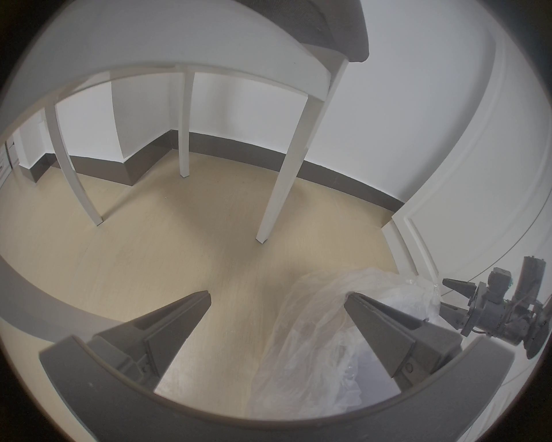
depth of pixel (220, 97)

42.9 centimetres

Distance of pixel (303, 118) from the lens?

18.0 centimetres

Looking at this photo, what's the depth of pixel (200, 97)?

42.0 centimetres

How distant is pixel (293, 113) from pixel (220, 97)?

28.0 centimetres

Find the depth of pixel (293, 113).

48.0 centimetres

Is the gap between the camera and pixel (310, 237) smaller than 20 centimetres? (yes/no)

no

